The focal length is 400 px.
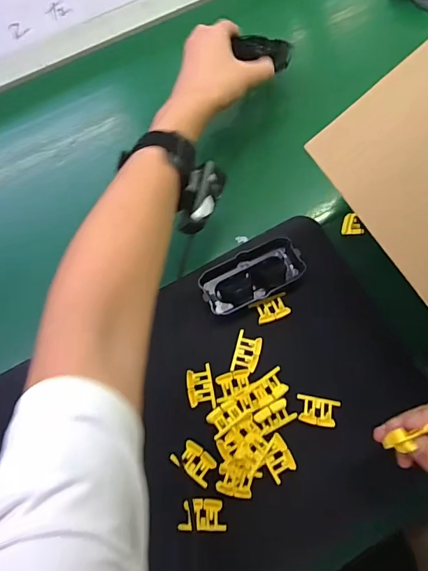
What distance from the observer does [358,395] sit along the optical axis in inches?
17.46

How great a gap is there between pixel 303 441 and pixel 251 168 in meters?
0.349

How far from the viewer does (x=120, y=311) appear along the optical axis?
27.5 cm

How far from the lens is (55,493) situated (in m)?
0.188

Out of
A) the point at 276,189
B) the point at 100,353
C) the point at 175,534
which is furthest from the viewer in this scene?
the point at 276,189

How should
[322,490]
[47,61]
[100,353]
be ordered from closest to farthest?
[100,353], [322,490], [47,61]

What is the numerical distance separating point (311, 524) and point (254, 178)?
1.360ft

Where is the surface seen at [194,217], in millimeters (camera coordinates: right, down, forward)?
(-19, -64, 373)

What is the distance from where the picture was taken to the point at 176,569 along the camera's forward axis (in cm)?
36.7

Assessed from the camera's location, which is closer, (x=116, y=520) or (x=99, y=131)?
(x=116, y=520)

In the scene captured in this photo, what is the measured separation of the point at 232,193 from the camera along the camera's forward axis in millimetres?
530

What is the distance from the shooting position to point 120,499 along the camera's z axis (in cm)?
20.9

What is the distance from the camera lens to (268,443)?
0.391 m

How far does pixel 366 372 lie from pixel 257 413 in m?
0.138

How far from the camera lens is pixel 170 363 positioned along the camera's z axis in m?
0.413

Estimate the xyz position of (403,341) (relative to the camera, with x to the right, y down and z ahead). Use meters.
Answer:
(0.208, 0.061, 0.433)

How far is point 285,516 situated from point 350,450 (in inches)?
3.92

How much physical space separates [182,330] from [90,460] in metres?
0.224

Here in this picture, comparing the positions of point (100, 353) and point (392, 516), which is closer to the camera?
point (100, 353)

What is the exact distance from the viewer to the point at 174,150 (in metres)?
0.337

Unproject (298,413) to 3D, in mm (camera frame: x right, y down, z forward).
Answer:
(86, 132, 406)

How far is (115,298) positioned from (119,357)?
4.1 centimetres

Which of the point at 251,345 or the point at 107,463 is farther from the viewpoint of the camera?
the point at 251,345
